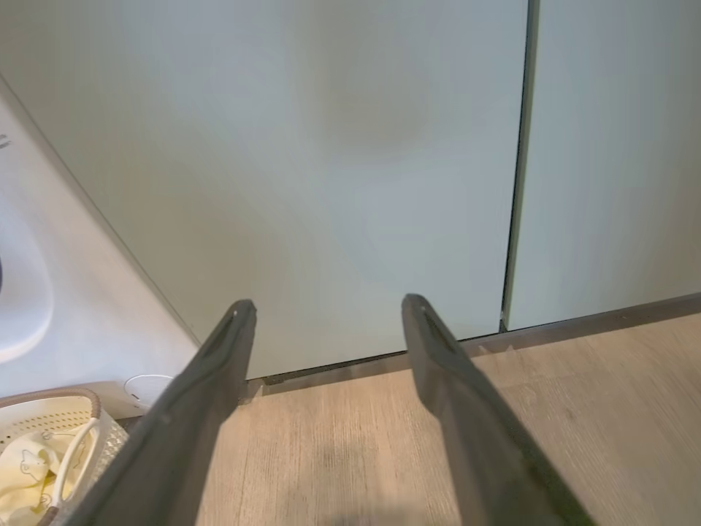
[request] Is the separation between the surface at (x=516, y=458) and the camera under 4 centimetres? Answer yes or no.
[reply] No.
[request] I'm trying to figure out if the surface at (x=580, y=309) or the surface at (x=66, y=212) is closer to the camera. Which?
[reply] The surface at (x=66, y=212).
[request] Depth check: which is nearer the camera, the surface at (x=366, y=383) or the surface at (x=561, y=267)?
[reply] The surface at (x=561, y=267).
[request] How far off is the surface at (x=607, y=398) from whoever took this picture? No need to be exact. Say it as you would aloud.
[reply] Fifty-one centimetres.
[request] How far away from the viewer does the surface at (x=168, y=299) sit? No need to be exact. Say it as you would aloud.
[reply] Forty-three centimetres.
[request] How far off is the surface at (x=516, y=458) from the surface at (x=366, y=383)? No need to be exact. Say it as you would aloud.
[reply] Fifty-seven centimetres.
